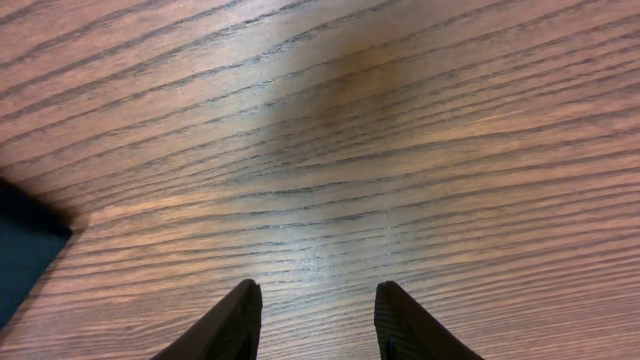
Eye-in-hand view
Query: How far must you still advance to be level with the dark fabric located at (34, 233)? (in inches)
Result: 2
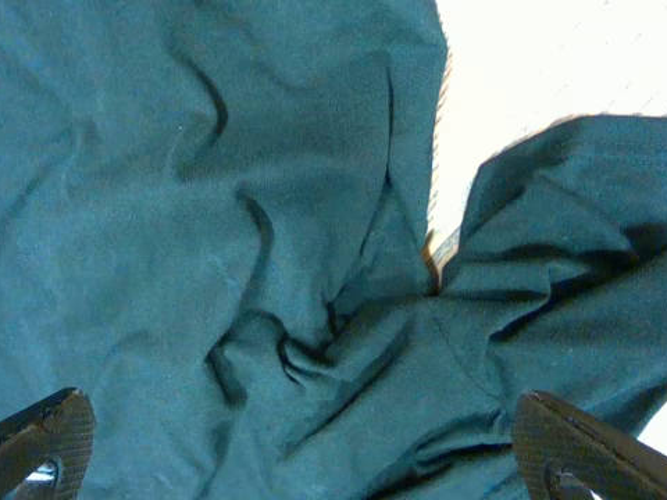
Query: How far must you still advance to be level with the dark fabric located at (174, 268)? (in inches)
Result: 5
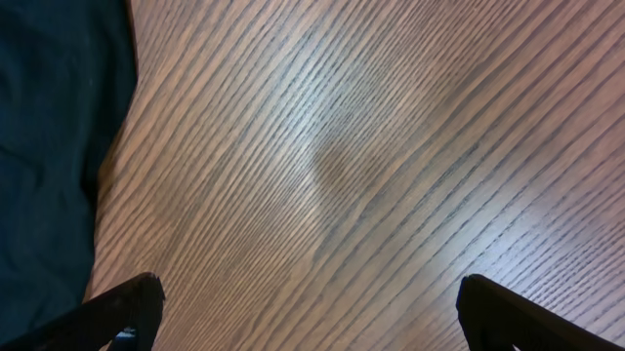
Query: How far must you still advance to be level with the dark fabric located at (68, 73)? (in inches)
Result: 7
